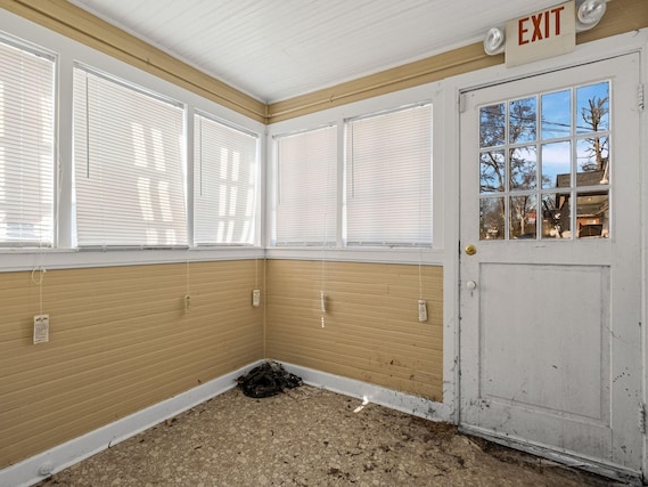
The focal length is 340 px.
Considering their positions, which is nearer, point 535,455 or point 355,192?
point 535,455

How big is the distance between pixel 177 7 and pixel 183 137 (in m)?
0.89

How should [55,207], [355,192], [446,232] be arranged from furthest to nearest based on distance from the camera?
1. [355,192]
2. [446,232]
3. [55,207]

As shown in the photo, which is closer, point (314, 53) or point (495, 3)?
point (495, 3)

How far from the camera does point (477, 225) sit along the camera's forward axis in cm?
243

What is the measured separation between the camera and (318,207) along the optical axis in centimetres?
320

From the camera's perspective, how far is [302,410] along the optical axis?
8.87ft

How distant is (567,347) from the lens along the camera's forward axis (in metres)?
2.15

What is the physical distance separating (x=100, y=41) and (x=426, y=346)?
3.08 metres

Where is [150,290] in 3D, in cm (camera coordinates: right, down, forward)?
(-126, 34, 246)

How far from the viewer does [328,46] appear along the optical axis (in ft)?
8.28

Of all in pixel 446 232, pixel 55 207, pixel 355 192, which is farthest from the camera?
pixel 355 192

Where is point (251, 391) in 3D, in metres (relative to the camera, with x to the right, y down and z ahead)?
(-0.63, 1.28, 2.94)

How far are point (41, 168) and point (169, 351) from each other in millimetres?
1484

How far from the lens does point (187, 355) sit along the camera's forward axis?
2.72m

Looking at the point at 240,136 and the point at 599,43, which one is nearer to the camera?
the point at 599,43

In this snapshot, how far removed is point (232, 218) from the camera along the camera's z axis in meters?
3.18

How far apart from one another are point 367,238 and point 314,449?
63.5 inches

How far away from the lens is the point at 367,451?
220cm

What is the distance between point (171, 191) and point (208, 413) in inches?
68.6

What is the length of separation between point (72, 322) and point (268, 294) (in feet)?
5.66

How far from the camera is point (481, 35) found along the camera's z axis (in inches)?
93.8

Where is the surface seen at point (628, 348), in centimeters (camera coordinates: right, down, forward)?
(174, 60, 199)
